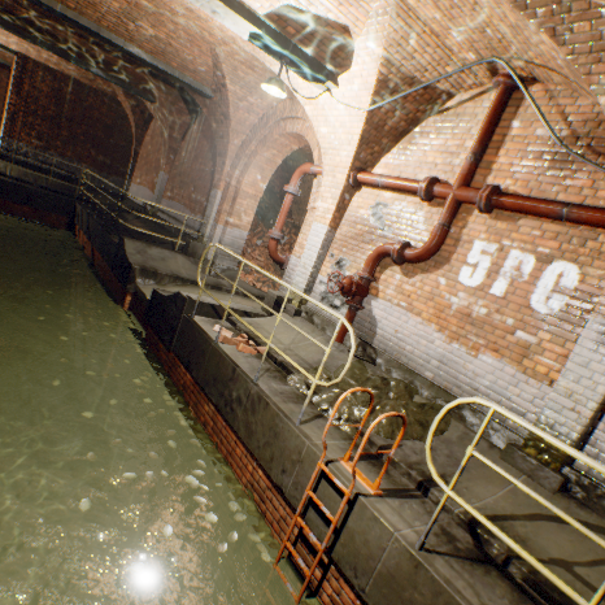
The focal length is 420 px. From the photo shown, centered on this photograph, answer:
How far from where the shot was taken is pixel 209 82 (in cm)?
1037

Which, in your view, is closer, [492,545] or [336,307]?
[492,545]

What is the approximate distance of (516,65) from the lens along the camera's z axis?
5524 mm

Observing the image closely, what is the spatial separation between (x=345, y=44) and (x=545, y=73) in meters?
2.60

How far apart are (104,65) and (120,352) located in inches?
359

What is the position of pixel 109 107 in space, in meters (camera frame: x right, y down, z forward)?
(-8.29, -8.25, 18.04)

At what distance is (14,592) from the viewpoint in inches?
245

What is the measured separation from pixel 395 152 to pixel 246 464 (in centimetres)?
555

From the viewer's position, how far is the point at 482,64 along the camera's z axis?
5780 millimetres

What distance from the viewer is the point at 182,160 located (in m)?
14.8

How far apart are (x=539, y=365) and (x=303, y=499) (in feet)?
10.3

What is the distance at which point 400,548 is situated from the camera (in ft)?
10.6

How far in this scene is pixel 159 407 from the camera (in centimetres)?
734

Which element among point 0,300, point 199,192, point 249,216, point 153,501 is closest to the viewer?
point 153,501

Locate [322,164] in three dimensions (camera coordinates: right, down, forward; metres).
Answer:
(0.37, -2.71, 8.55)

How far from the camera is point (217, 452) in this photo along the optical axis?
556 cm

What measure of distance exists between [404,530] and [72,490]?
309 inches

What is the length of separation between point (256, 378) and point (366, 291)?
2.71m

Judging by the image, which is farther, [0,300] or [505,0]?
[0,300]

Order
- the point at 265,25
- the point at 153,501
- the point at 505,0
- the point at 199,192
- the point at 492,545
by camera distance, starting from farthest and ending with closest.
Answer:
the point at 199,192
the point at 153,501
the point at 265,25
the point at 505,0
the point at 492,545

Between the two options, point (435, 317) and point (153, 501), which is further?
point (153, 501)

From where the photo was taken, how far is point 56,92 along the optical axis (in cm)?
1683

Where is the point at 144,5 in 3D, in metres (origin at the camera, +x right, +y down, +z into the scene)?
(-2.93, -5.41, 7.96)
